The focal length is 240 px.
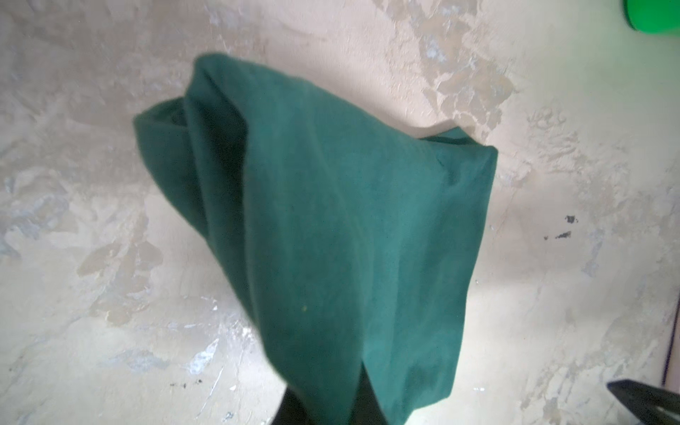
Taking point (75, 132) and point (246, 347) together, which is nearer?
point (75, 132)

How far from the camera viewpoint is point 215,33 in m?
0.16

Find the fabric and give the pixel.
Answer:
[350, 220]

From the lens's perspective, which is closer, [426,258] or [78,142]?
[78,142]

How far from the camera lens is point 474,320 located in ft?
0.81

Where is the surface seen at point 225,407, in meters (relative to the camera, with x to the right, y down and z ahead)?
(-0.082, 0.150, 0.190)

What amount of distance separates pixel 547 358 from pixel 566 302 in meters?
0.07

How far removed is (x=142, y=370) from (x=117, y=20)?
0.722 ft

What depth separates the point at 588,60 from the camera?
0.25 m

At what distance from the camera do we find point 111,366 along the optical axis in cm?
16.6

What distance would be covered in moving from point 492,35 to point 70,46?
31.7 centimetres

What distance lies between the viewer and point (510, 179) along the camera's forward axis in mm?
237

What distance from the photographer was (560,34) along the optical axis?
0.23 meters

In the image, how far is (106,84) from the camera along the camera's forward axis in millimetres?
148

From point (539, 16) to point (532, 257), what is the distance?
22.4 cm

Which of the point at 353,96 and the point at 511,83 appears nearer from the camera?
the point at 353,96

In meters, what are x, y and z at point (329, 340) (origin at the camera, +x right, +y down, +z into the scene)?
(0.000, 0.040, 0.076)

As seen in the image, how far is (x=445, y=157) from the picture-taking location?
207 millimetres
